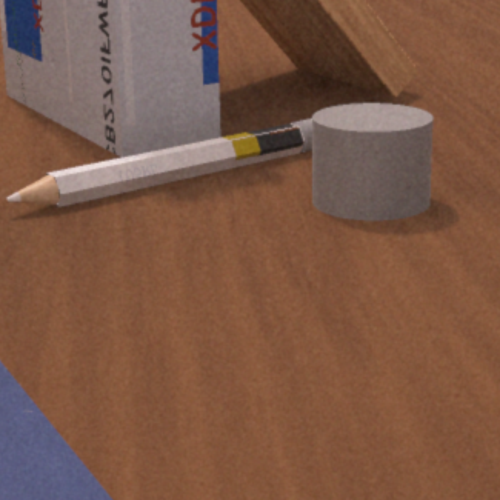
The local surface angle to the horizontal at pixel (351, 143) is 90°.
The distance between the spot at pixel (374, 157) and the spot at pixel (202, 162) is 6cm.
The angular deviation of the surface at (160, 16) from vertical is 0°.
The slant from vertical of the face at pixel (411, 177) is 0°.
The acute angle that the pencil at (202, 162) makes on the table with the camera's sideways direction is 37°.
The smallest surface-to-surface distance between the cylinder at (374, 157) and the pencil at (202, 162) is 3cm.
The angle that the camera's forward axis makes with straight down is 70°.
